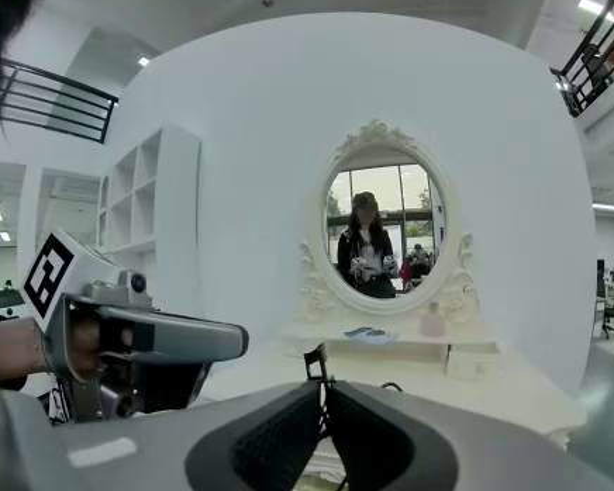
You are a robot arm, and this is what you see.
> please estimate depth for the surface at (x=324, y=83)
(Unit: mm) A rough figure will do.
862 millimeters
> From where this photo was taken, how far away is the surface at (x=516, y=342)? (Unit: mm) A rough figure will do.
499 millimeters
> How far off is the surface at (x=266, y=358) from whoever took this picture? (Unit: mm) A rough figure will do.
708 millimeters
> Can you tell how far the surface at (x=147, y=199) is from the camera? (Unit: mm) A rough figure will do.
1126 millimeters
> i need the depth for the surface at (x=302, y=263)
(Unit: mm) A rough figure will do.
830 millimeters
